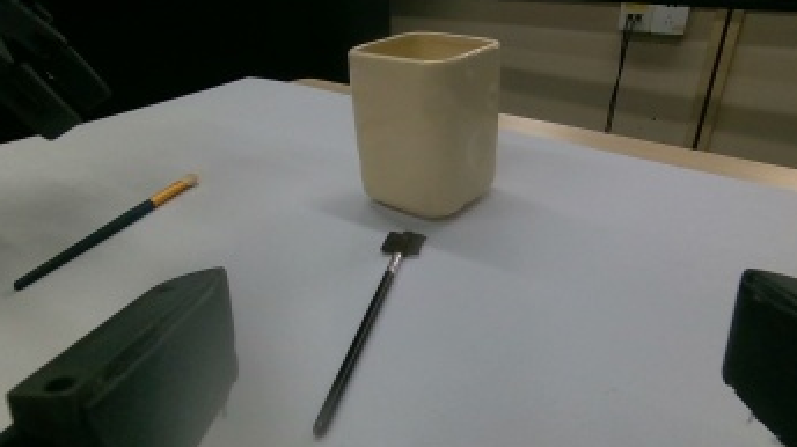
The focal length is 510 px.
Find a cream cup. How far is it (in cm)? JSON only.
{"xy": [427, 126], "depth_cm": 31.2}
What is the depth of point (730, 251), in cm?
31.3
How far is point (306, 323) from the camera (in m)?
0.269
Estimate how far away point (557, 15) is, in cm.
144.6
